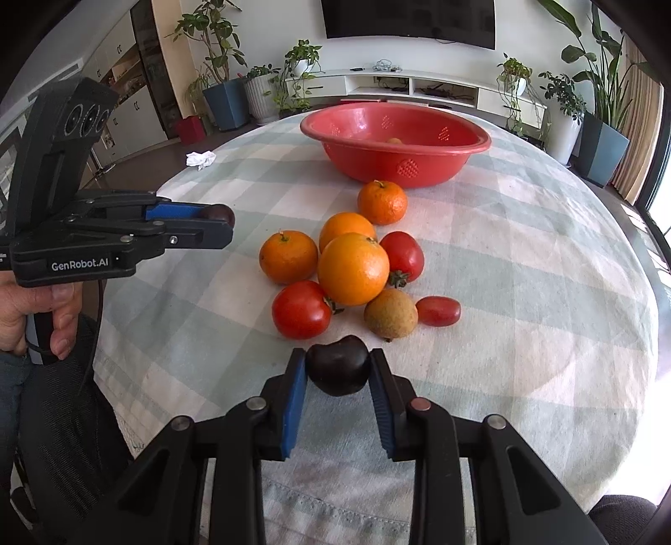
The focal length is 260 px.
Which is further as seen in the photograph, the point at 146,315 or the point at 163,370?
the point at 146,315

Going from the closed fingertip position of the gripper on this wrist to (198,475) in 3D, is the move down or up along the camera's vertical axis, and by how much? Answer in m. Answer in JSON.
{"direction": "down", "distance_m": 0.017}

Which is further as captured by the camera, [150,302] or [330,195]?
[330,195]

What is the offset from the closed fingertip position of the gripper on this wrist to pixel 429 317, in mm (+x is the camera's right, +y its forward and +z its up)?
(50, 5, 22)

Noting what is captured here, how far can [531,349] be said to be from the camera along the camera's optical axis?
0.119 m

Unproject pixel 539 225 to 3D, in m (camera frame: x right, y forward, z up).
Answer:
(0.195, 0.184, 0.063)

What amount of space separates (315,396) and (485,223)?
0.190 meters

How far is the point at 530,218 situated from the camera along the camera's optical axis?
191mm

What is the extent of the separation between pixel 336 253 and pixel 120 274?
10.4 centimetres

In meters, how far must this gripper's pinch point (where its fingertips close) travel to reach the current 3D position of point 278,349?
0.035

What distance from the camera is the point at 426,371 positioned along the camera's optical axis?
0.404 feet

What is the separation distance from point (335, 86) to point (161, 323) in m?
2.530

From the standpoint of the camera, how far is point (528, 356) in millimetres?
118

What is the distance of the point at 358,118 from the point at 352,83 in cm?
233.8

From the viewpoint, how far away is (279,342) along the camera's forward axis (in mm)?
142

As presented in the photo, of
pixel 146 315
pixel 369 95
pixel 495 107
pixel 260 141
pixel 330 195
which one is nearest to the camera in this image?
pixel 146 315

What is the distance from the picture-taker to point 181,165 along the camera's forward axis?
6.211ft

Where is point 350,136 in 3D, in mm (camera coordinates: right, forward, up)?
(17, 277, 191)

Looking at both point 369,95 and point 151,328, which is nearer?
point 151,328

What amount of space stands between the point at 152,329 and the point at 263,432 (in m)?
0.146

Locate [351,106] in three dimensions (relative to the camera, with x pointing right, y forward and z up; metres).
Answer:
(0.019, 0.270, 0.238)

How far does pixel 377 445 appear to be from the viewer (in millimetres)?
103

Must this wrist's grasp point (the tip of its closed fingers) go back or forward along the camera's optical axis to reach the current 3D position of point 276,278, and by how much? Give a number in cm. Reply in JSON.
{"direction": "forward", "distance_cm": 2.7}

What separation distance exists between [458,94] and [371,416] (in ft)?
8.410

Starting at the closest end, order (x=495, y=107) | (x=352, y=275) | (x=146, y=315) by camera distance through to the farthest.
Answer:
(x=352, y=275), (x=146, y=315), (x=495, y=107)

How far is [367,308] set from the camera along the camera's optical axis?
0.435 feet

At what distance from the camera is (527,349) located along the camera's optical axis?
0.120 meters
